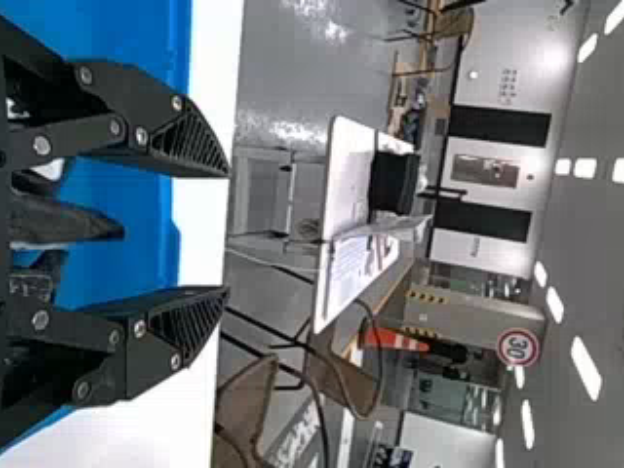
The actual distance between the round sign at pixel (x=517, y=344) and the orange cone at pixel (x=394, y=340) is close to 5 ft.
